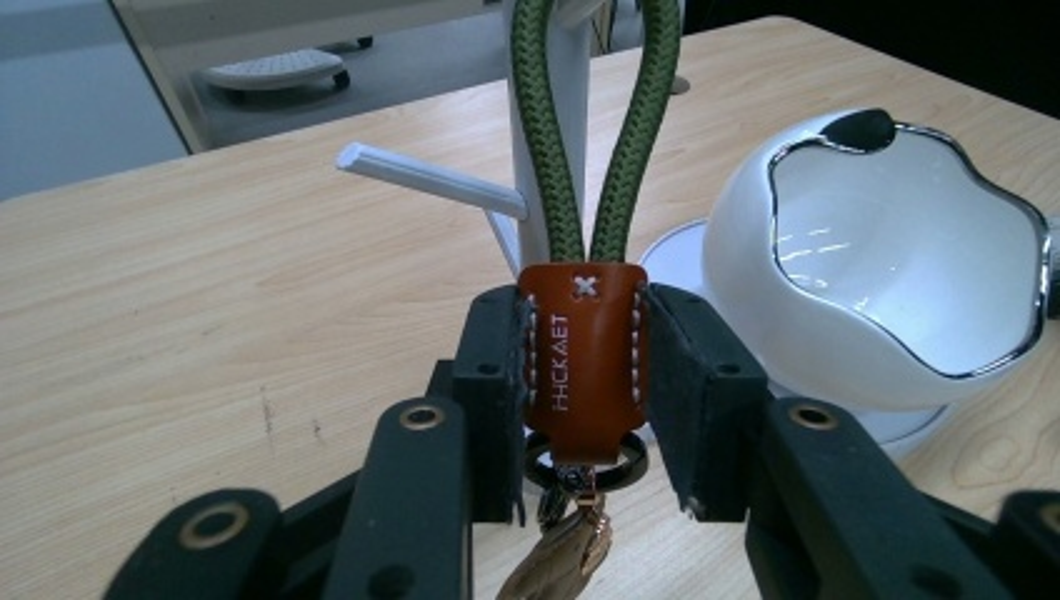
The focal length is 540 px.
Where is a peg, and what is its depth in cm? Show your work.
Pixel: (431, 181)
Opposite edges: (340, 153), (526, 206)
Size in the image = √((526 - 340)² + (206 - 153)²) = 193 px
Physical size ≈ 4.6 cm
Depth = focal length × physical size / size in the image = 540 × 4.6 / 193 = 12.9 cm
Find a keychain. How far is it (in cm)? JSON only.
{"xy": [581, 358], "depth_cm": 9.6}
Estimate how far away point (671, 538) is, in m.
0.224
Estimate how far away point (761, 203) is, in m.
0.210
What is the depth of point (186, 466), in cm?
24.5
